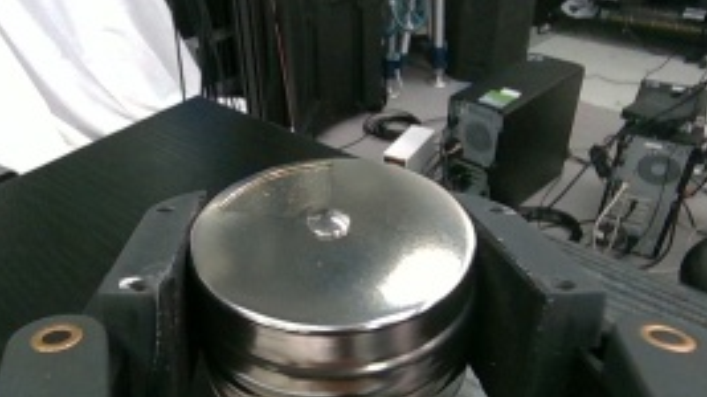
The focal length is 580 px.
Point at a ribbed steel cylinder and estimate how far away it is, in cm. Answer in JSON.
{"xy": [332, 242], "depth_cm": 7.7}
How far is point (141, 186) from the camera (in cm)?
25.2
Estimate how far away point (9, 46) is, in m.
1.611
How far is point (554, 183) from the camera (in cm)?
178.9
